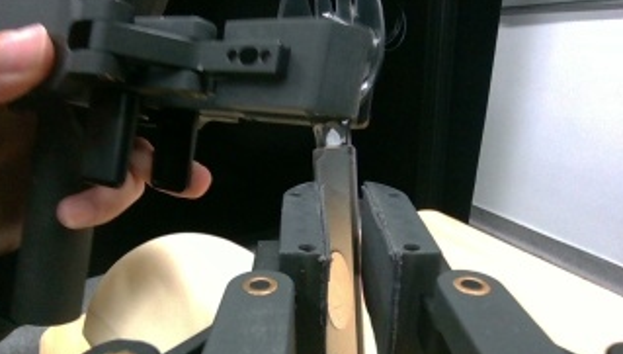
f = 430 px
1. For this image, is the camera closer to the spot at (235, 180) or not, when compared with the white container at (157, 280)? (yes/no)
no
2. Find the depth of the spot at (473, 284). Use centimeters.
~7.1 cm
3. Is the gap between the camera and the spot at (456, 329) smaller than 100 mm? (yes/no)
yes
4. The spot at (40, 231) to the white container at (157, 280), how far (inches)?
~2.2 in
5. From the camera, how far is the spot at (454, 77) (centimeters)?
~151.6 cm
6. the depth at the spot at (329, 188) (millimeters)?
~102 mm
